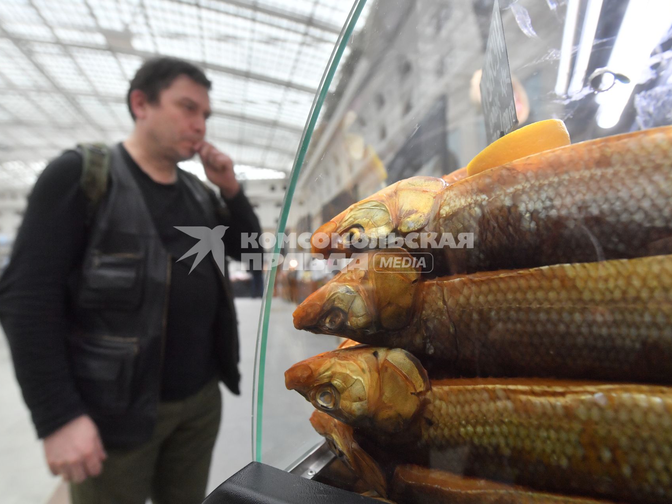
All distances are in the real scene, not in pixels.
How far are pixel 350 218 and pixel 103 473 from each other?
0.89m

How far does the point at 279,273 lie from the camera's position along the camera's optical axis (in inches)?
15.6

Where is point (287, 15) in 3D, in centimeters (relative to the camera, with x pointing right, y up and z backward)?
(-66, 315, -443)

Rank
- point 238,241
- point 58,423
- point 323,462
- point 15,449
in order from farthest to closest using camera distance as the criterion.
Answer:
point 15,449
point 238,241
point 58,423
point 323,462

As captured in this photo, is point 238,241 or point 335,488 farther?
point 238,241

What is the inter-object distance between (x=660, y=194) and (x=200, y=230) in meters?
0.91

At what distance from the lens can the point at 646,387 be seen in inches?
8.6

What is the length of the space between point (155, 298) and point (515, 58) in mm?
824

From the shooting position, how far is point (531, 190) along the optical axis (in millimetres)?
252

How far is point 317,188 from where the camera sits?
0.37 metres

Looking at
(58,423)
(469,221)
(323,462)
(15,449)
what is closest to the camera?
(469,221)

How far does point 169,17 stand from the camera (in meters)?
4.63

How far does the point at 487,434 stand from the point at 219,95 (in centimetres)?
770

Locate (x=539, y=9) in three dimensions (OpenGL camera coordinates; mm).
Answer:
(263, 313, -444)

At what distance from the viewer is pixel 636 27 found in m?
0.39

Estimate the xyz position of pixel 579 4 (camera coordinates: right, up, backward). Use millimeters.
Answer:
(304, 310, -434)

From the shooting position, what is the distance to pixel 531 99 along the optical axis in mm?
511

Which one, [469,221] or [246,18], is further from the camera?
[246,18]

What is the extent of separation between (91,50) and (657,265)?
23.6ft

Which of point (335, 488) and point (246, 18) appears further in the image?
point (246, 18)

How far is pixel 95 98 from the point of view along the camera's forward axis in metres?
6.75

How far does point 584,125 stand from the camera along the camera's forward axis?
492mm

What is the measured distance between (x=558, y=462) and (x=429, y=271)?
15 centimetres
